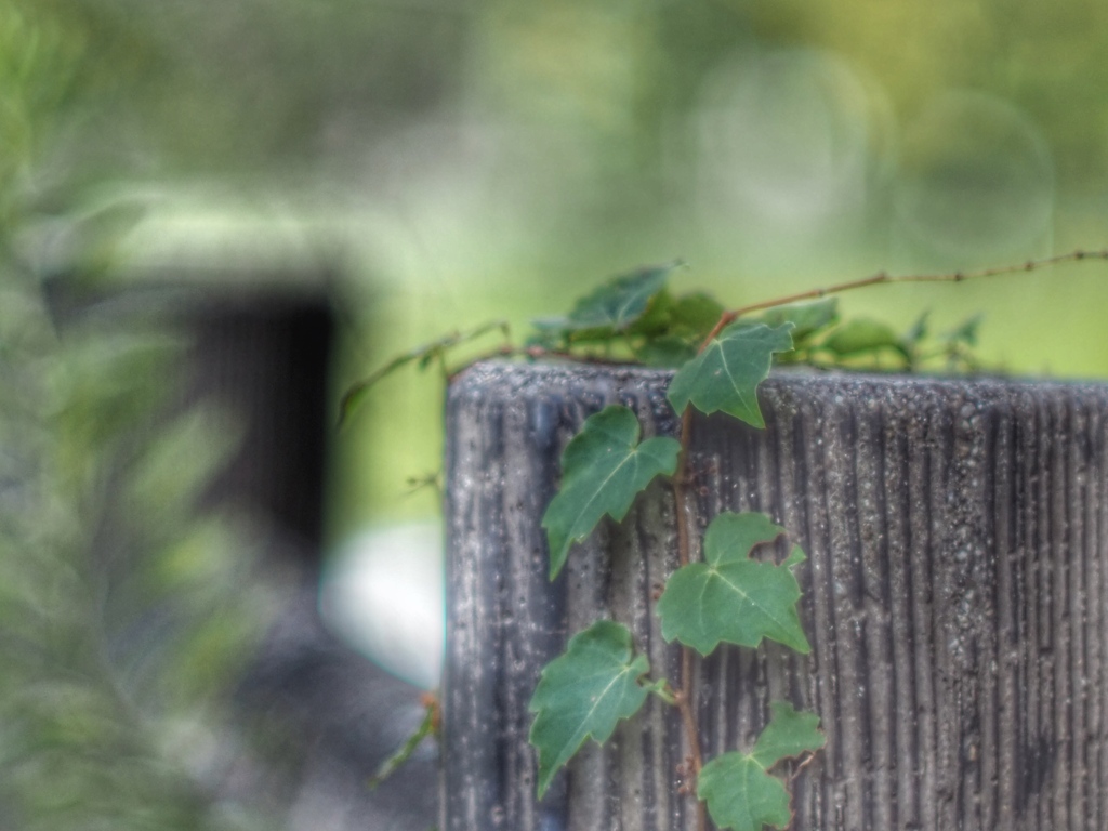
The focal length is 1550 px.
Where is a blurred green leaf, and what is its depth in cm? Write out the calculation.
Location: (862, 338)
Opposite edges: (821, 343), (900, 339)
Size in pixels = √((900 - 821)² + (343 - 339)²) = 79 px
Real size ≈ 2.2 cm
Depth = focal length · real size / size in pixels = 1550 · 2.2 / 79 = 43.2 cm
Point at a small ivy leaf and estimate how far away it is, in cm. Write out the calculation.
Location: (585, 696)
Opposite edges: (539, 795), (628, 630)
Size in pixels = √((628 - 539)² + (795 - 630)²) = 187 px
Real size ≈ 4.4 cm
Depth = focal length · real size / size in pixels = 1550 · 4.4 / 187 = 36.5 cm
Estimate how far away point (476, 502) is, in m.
0.377
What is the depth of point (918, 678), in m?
0.361
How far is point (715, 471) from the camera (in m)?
0.360
